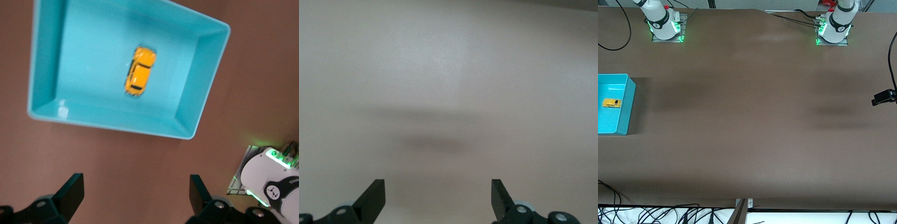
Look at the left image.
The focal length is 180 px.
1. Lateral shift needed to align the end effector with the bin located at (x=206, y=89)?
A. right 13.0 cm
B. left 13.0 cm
A.
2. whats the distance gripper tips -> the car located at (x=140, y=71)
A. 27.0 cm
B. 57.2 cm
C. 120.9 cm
A.
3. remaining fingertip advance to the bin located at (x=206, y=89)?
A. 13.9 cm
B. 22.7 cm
B.
